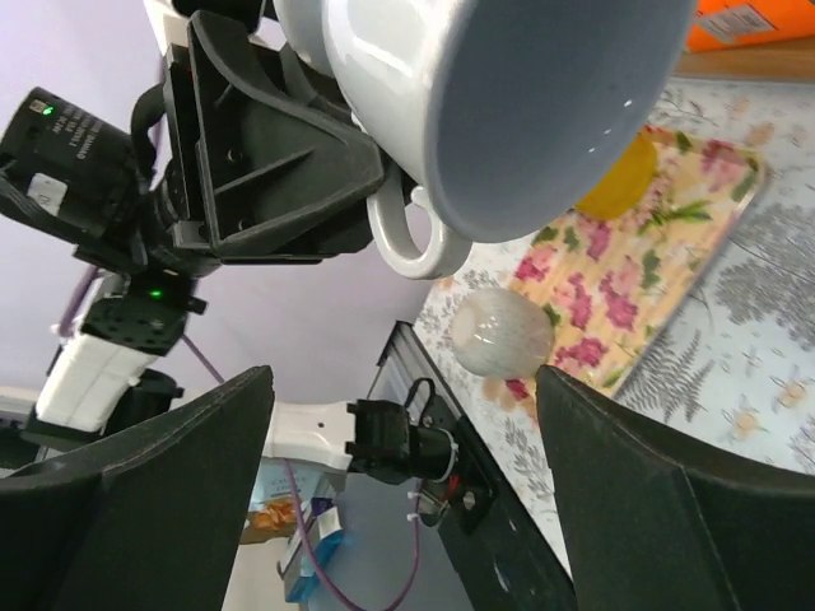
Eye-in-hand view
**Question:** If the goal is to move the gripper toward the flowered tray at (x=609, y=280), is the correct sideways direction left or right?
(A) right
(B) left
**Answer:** A

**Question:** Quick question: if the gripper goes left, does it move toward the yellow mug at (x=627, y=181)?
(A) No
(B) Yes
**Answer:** A

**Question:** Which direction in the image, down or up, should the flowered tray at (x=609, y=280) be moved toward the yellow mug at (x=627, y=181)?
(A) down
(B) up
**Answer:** B

